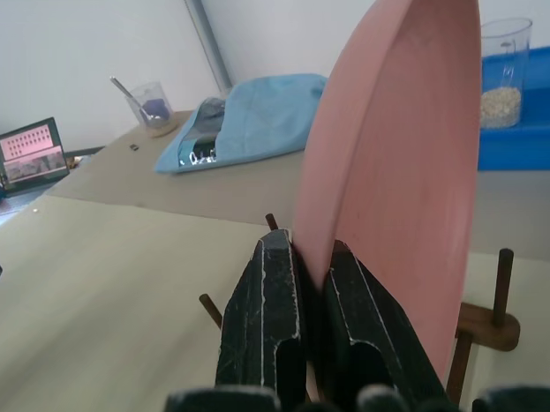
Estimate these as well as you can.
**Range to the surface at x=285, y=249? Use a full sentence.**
The distance between the lens and the surface at x=285, y=249 is 7.6 cm.

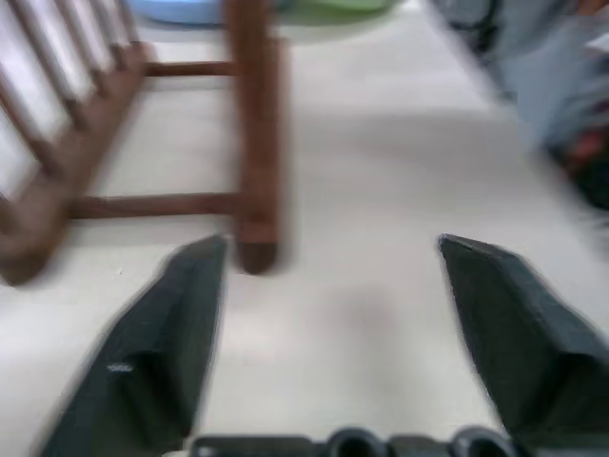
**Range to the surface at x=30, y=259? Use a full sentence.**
The distance between the lens and the surface at x=30, y=259 is 14.4 cm.

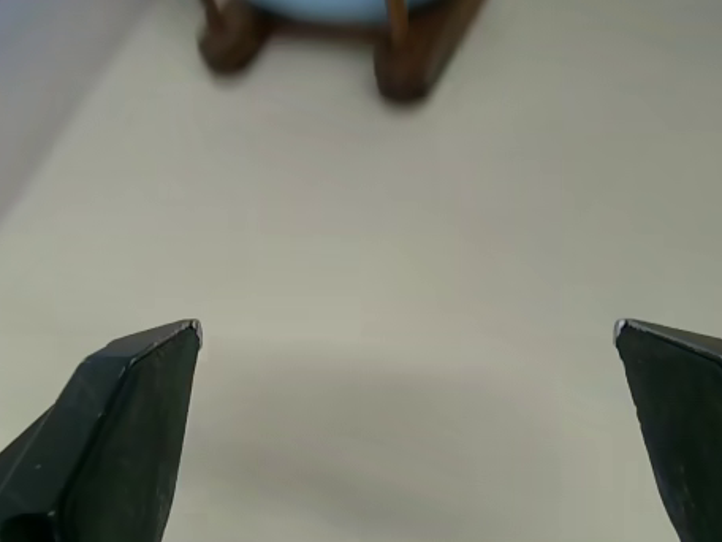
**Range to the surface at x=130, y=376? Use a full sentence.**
The distance between the lens and the surface at x=130, y=376 is 7.4 cm.

